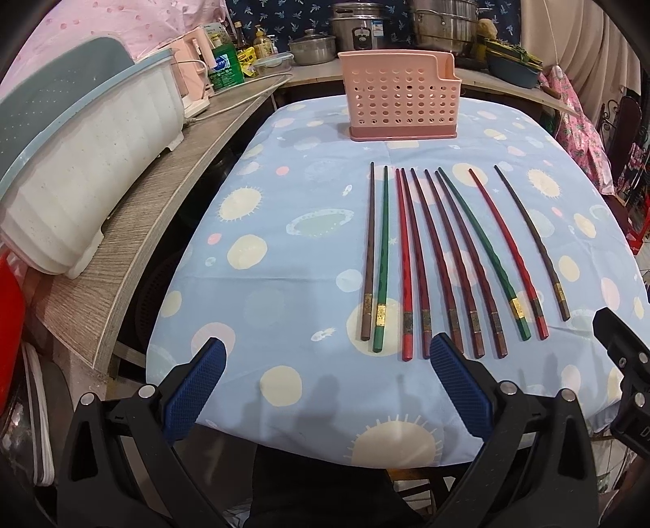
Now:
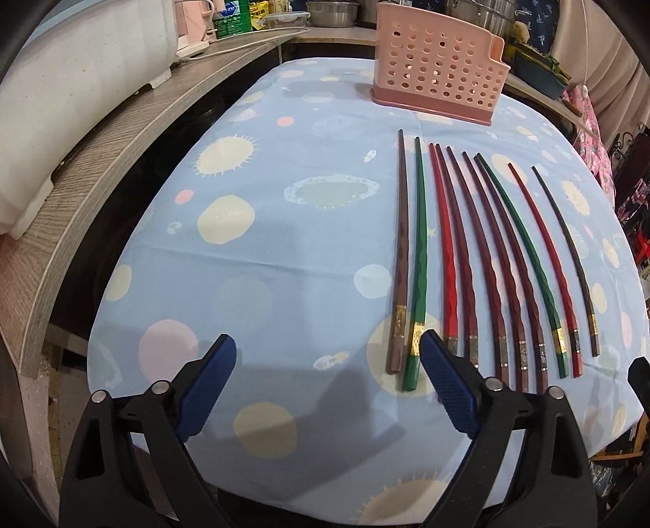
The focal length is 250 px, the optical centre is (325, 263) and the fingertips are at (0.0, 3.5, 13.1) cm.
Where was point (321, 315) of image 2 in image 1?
[315, 306]
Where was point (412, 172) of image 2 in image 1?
[380, 197]
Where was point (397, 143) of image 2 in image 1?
[369, 174]
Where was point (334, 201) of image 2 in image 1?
[321, 229]
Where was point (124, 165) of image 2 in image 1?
[167, 219]
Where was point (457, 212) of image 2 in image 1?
[414, 222]
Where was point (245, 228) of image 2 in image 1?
[261, 256]
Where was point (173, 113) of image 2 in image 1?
[195, 175]
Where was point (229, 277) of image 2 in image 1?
[253, 290]
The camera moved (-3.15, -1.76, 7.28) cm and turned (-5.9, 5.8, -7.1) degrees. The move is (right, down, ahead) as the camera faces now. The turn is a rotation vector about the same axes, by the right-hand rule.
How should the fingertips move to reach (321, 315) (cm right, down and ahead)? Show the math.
In image 1: (315, 306)
Lens distortion: small
With the camera's turn undone = (315, 306) rotated by (5.9, -5.8, 7.1) degrees = (286, 277)
Parallax in y = 277 - 315 = -38 px
Pixels from centre = 277 - 263 = 14 px
Depth = (focal length · move down - pixels from centre · move ahead) / parallax = (250 · (-1.76) - 14 · 7.28) / (-38) = (-440 - 101.92) / (-38) = -541.92 / (-38) = 14.3 cm
Right of the camera = (x - centre x) · depth / focal length = (321 - 325) · 14.3 / 250 = -0.2 cm
Down from the camera = (y - centre y) · depth / focal length = (315 - 263) · 14.3 / 250 = 3.0 cm
Offset = (right, down, depth) - fingertips = (-0.2, 3.0, 14.3) - (0.0, 3.5, 13.1) = (-0.2, -0.5, 1.2) cm
If I closed now, would that point be between the fingertips? maybe
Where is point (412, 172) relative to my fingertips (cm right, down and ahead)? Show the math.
In image 1: (380, 197)
Lens distortion: too large to triangulate
Depth ≈ 20.5 cm
Right of the camera ≈ 7.8 cm
Down from the camera ≈ -8.2 cm
Offset = (right, down, depth) - fingertips = (7.8, -8.2, 20.5) - (0.0, 3.5, 13.1) = (7.8, -11.7, 7.4) cm
If I closed now, would that point be between the fingertips? no
